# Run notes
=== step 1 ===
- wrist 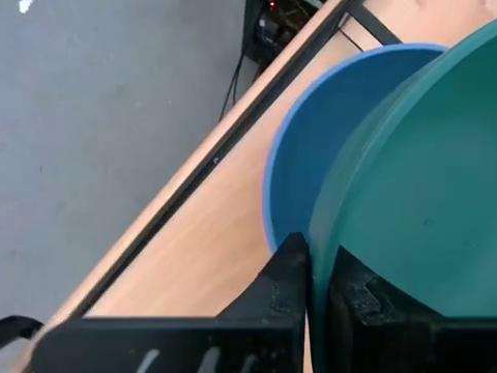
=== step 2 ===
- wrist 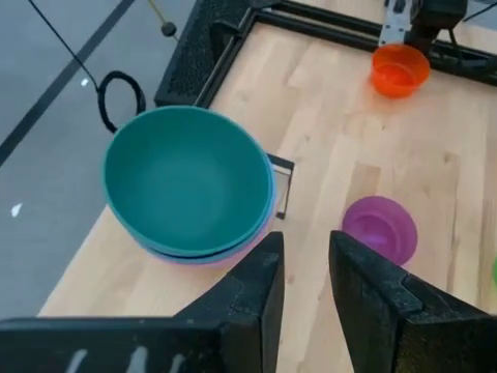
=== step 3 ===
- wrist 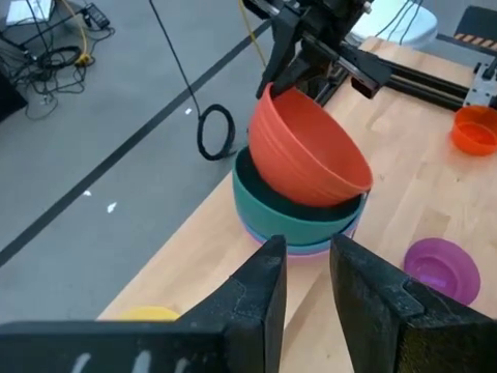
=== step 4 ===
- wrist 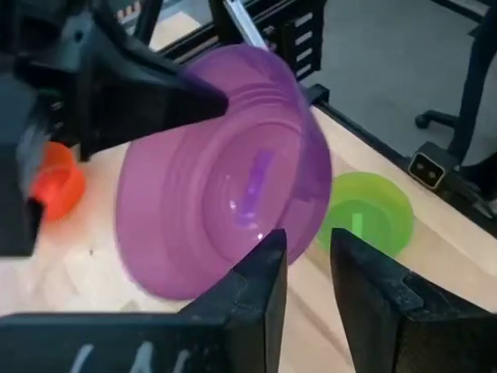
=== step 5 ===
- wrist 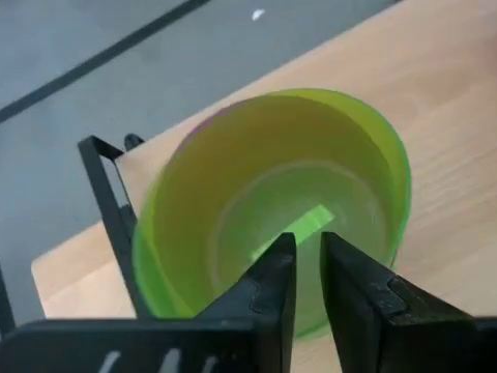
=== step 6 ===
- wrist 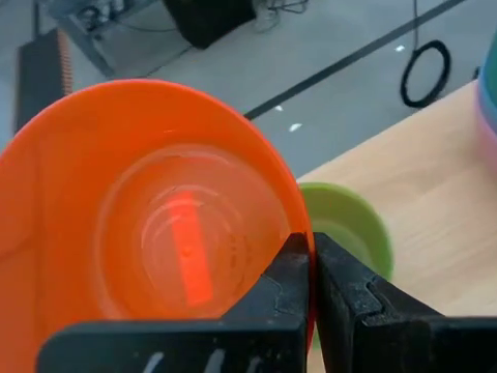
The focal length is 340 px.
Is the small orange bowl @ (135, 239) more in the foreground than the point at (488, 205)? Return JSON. {"answer": true}
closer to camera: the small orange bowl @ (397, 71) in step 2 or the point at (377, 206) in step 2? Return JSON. {"answer": "point at (377, 206) in step 2"}
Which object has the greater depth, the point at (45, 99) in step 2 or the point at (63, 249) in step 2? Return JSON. {"answer": "point at (45, 99) in step 2"}
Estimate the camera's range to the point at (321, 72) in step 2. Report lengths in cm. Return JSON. {"answer_cm": 69.7}
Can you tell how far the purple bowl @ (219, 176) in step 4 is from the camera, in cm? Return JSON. {"answer_cm": 19.9}
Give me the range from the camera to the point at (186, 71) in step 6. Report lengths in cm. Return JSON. {"answer_cm": 222.5}
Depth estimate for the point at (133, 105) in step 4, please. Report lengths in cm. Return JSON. {"answer_cm": 17.3}
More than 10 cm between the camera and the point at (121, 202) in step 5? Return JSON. {"answer": true}
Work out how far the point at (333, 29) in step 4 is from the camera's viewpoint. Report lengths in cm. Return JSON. {"answer_cm": 177.0}
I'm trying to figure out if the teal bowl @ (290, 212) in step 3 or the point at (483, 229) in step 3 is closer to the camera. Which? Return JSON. {"answer": "teal bowl @ (290, 212) in step 3"}
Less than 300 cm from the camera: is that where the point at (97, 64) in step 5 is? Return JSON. {"answer": true}
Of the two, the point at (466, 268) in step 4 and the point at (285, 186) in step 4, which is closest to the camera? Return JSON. {"answer": "point at (285, 186) in step 4"}
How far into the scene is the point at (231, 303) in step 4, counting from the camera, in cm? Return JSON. {"answer_cm": 6.1}
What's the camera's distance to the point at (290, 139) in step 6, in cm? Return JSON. {"answer_cm": 166.5}
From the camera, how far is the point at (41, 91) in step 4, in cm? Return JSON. {"answer_cm": 14.1}
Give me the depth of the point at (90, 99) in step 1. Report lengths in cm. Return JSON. {"answer_cm": 121.5}
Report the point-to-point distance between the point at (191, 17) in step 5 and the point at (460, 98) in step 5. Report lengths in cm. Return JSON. {"answer_cm": 155.3}
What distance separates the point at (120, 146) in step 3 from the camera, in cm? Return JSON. {"answer_cm": 197.1}
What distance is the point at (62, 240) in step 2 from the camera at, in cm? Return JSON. {"answer_cm": 145.9}
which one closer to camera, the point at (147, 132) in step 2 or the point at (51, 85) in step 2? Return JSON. {"answer": "point at (147, 132) in step 2"}
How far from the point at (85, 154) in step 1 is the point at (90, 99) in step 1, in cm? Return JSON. {"answer_cm": 19.2}
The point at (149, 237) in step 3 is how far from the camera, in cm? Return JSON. {"answer_cm": 161.0}
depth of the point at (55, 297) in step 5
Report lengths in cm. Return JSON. {"answer_cm": 39.6}
